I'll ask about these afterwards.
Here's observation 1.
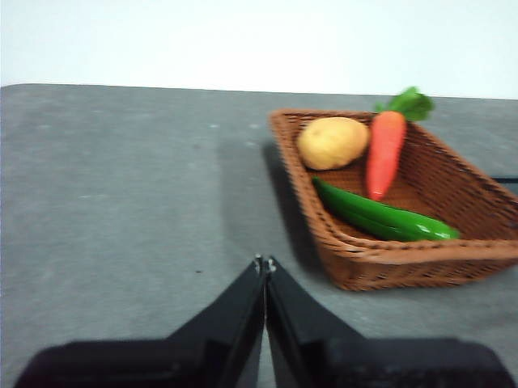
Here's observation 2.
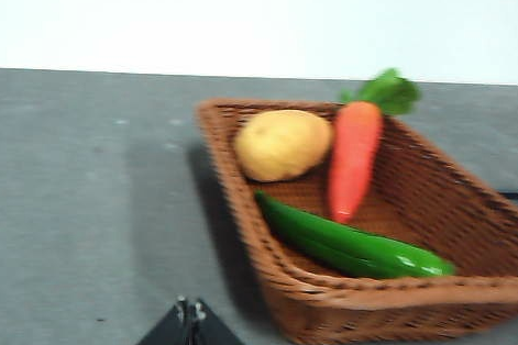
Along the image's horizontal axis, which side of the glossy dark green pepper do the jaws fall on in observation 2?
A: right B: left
B
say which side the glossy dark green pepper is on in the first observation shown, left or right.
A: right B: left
A
